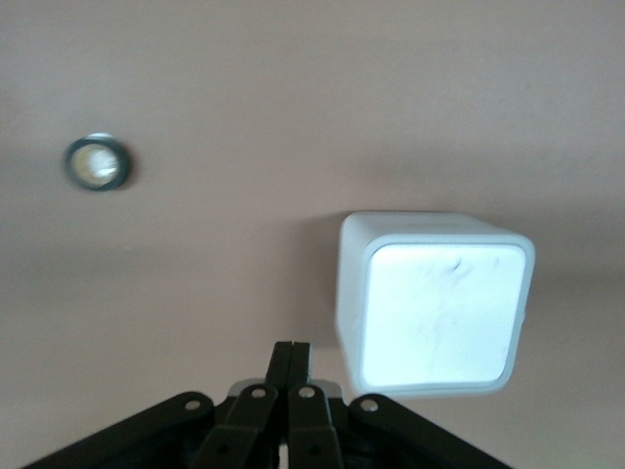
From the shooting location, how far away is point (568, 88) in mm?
394

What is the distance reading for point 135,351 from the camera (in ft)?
1.389

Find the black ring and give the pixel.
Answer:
[96, 164]

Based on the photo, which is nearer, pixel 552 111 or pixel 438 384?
pixel 438 384

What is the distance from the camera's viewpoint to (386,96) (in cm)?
37.8

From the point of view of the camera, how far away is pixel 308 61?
0.361 meters

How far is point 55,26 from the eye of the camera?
33.2 centimetres

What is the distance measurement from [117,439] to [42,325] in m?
0.397

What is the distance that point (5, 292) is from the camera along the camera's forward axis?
15.36 inches

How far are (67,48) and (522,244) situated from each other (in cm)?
42.9

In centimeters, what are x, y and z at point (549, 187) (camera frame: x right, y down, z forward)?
(26.2, -5.8, 42.1)

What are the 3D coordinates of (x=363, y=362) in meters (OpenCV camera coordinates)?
(0.041, 0.104, 0.318)

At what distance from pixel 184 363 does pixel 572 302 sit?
475mm

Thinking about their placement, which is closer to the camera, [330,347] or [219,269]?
[219,269]

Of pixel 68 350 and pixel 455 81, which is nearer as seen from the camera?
pixel 455 81

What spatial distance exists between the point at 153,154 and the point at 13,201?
0.145 meters

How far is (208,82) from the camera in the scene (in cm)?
35.7

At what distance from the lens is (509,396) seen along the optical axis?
0.495 m
